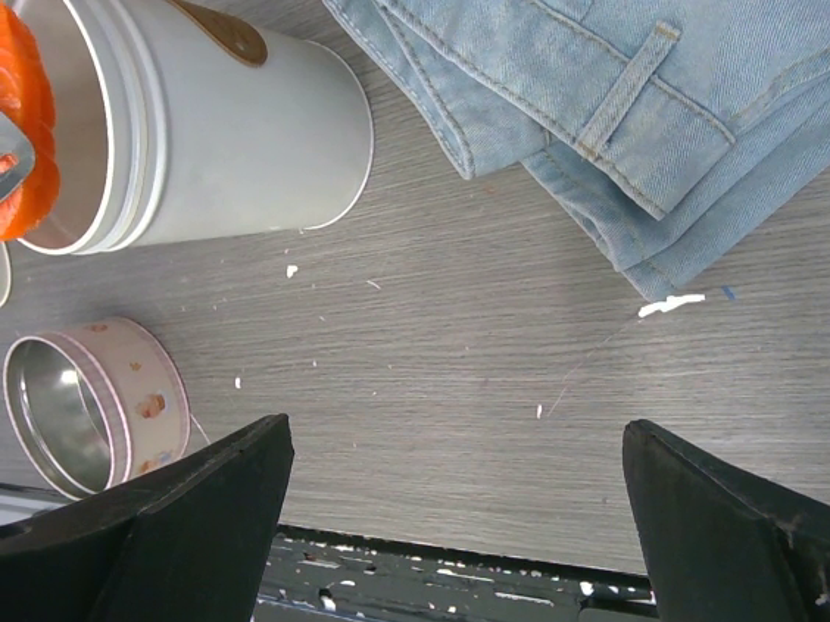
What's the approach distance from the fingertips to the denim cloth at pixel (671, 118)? 14 cm
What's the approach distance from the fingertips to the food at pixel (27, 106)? 9 cm
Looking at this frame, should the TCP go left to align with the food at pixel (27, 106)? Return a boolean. True
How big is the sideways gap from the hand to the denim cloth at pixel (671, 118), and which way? Right 8 cm
